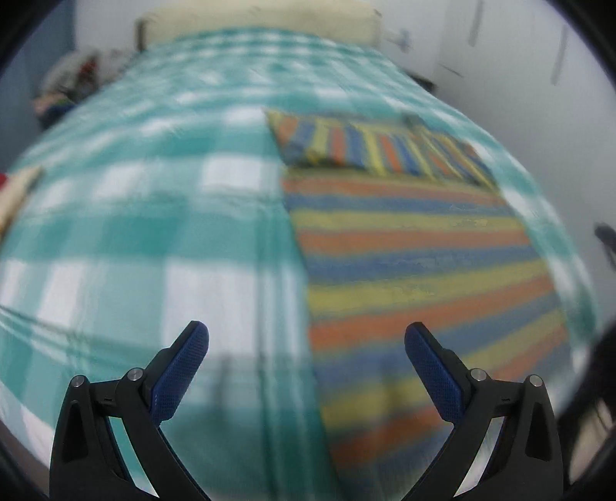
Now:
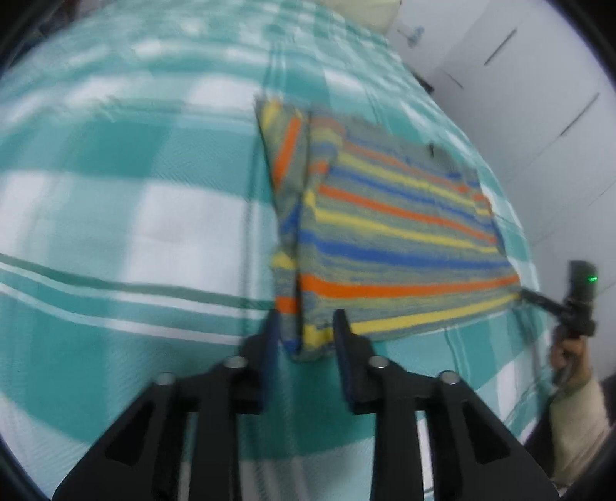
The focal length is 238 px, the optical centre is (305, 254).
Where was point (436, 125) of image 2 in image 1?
[422, 108]
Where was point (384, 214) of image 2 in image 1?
[357, 155]
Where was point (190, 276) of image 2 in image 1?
[237, 184]
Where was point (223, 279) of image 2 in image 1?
[254, 184]
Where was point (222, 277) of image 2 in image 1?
[254, 183]
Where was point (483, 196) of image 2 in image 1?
[468, 146]
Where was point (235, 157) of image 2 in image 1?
[259, 140]
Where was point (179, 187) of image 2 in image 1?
[229, 155]
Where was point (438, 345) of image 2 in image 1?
[411, 219]
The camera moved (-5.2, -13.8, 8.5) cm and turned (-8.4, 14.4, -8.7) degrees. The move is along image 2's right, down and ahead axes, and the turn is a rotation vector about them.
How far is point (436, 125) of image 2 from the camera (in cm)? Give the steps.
In image 1: (422, 108)
Lens distortion: too large to triangulate
Depth by eye ≈ 44.9 cm
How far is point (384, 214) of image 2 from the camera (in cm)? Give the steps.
In image 1: (357, 155)
Lens distortion: too large to triangulate
Depth by eye ≈ 20.9 cm
